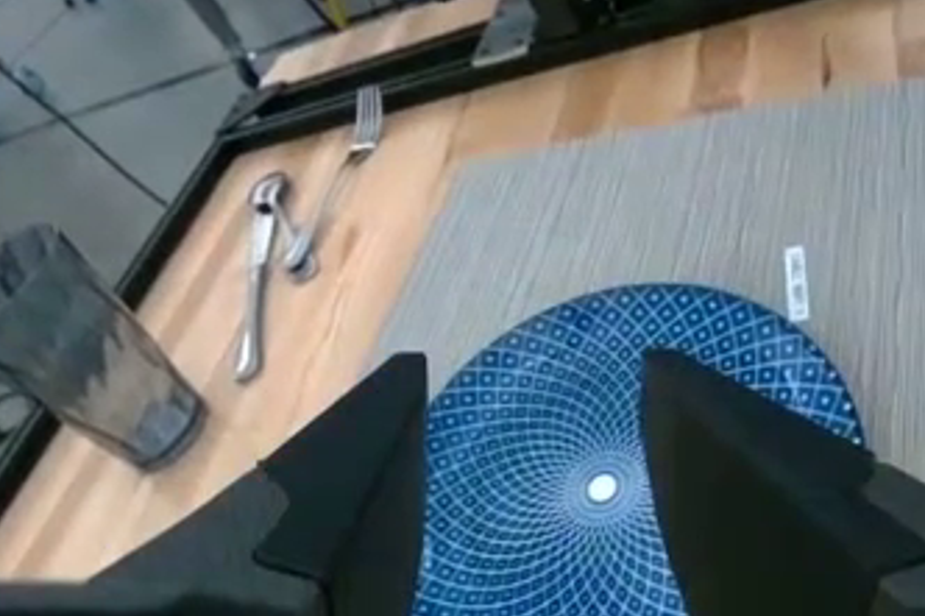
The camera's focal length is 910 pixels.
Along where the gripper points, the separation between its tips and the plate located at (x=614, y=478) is 245 mm.
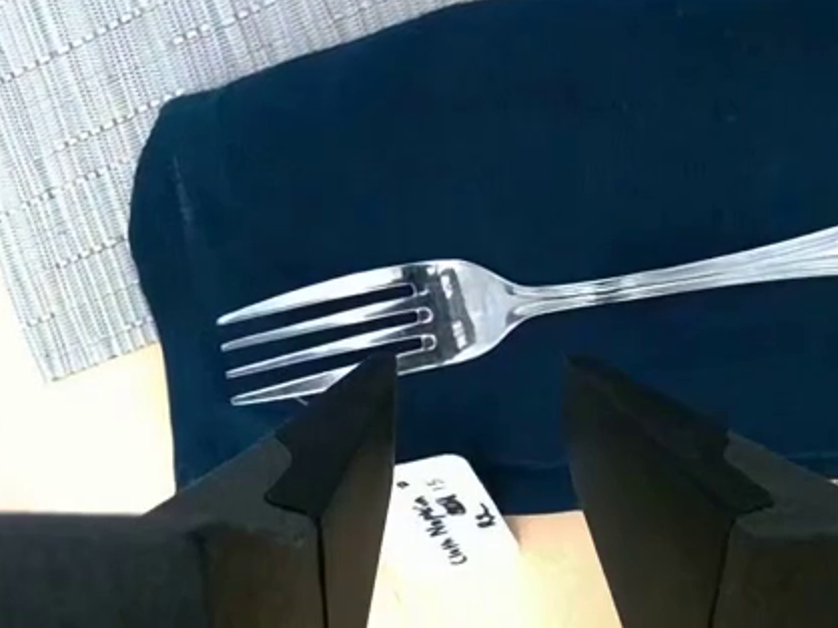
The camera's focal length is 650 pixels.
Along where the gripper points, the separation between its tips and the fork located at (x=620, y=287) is 52 mm.
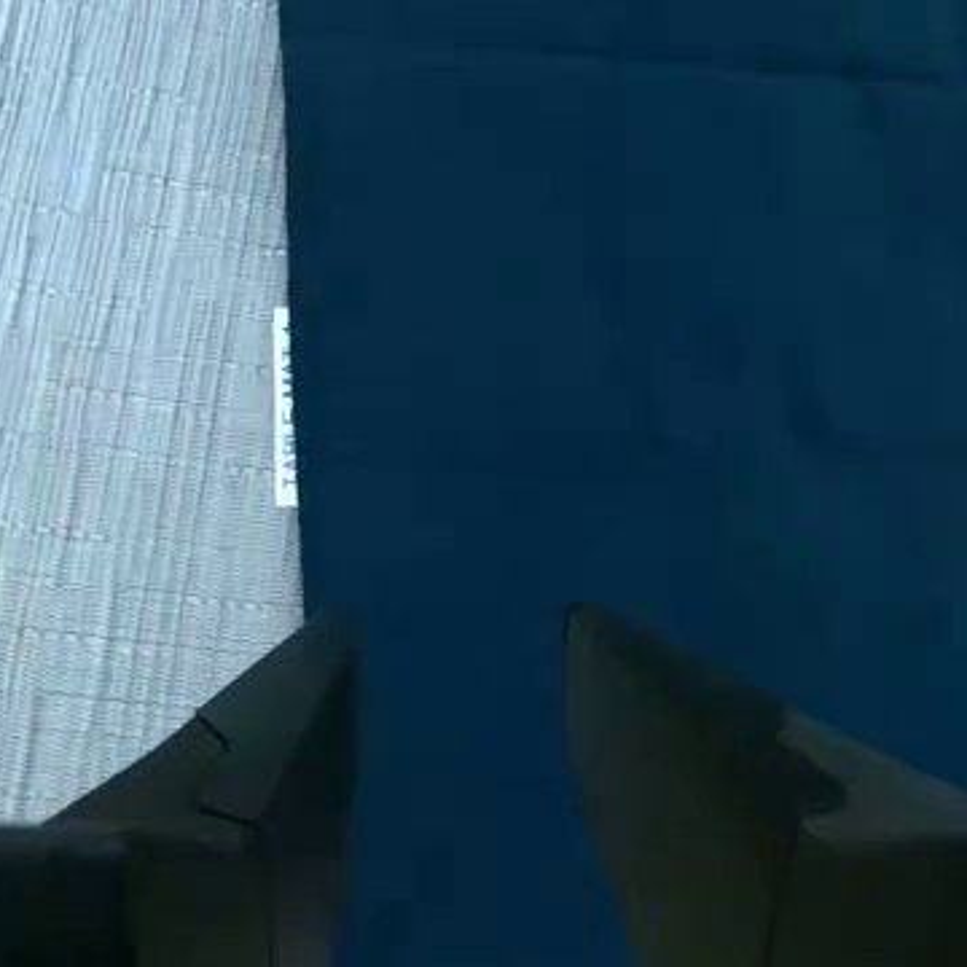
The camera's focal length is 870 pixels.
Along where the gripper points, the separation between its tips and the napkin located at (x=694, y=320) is 131 mm.
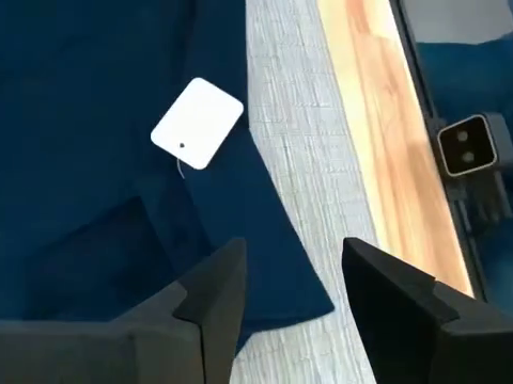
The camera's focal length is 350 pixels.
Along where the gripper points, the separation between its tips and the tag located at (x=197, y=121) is 120 mm.
